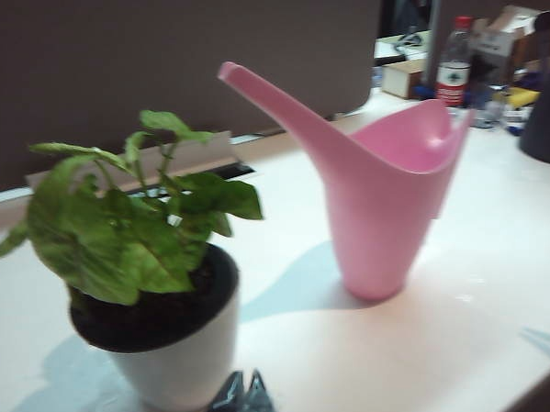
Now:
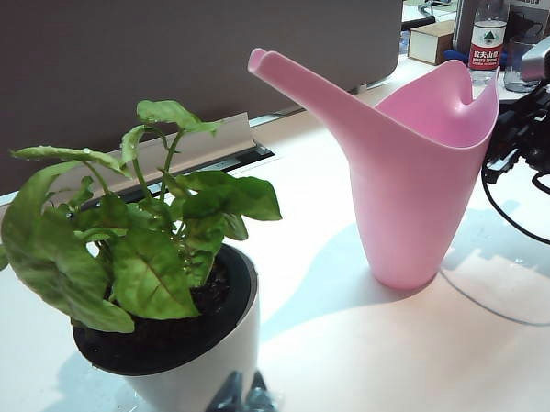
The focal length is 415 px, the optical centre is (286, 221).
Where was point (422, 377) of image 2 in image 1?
[384, 372]
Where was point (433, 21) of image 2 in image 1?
[405, 59]
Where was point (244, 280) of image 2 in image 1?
[228, 274]
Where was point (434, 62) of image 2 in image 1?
[405, 97]
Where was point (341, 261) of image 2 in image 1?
[314, 270]
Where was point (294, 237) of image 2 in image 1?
[271, 247]
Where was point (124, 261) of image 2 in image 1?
[127, 245]
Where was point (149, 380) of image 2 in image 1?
[140, 359]
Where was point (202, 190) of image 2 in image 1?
[195, 189]
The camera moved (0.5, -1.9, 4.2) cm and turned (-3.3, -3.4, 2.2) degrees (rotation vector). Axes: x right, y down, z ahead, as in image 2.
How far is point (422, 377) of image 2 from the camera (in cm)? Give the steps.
In image 1: (384, 372)
Lens distortion: small
Without the rotation = (384, 372) rotated by (3.3, 3.4, -2.2) degrees = (414, 343)
Disparity in y = 343 - 377 = -34 px
Pixels from centre = 343 - 221 = 122 px
Depth = (focal length × move down - pixels from centre × move ahead) / disparity = (415 × (-1.9) - 122 × 4.2) / (-34) = (-788.5 - 512.4) / (-34) = -1300.9 / (-34) = 38.3 cm
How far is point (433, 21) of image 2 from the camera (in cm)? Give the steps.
In image 1: (405, 59)
Lens distortion: small
Without the rotation = (405, 59) rotated by (3.3, 3.4, -2.2) degrees = (428, 22)
Disparity in x = 428 - 433 = -5 px, too small to triangulate
Depth by eye ≈ 121.8 cm
